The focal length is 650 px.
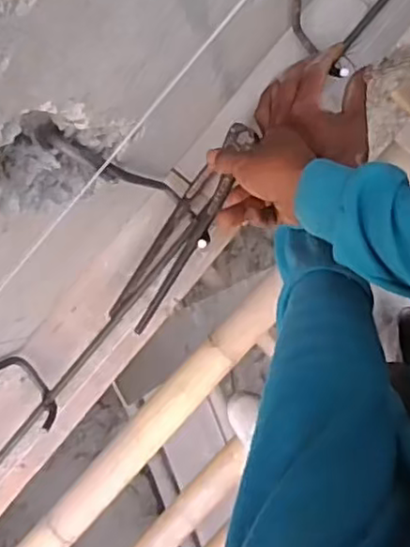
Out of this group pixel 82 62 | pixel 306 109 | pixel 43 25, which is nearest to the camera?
pixel 43 25

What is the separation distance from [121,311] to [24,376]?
0.117 meters

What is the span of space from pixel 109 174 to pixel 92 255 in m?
0.140

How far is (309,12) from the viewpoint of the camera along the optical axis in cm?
57.5

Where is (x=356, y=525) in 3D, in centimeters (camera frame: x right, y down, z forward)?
(7.9, 13.0, 35.9)

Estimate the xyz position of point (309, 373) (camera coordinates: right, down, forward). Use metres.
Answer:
(0.069, 0.065, 0.441)

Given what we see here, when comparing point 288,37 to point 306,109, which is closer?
point 306,109

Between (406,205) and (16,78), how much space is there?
0.241 meters

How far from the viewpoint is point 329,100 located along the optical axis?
2.049 feet

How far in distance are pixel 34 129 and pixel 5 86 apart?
0.368 feet

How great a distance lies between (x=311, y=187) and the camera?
0.445 meters

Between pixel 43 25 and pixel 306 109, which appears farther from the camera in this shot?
pixel 306 109

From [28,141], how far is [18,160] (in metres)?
0.014

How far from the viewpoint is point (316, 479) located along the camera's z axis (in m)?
0.379

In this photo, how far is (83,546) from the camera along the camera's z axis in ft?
9.021

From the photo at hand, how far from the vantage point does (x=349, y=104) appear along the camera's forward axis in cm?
56.4

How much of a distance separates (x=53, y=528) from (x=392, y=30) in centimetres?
109.4

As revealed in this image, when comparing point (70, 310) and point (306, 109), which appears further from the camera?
point (70, 310)

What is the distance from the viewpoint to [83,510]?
1296 mm

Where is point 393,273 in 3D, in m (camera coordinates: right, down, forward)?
(0.119, -0.001, 0.414)

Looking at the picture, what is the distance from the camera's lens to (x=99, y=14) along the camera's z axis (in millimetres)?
318

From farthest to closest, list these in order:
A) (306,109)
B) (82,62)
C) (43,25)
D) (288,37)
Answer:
(288,37) → (306,109) → (82,62) → (43,25)

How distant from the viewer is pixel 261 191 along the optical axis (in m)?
0.491
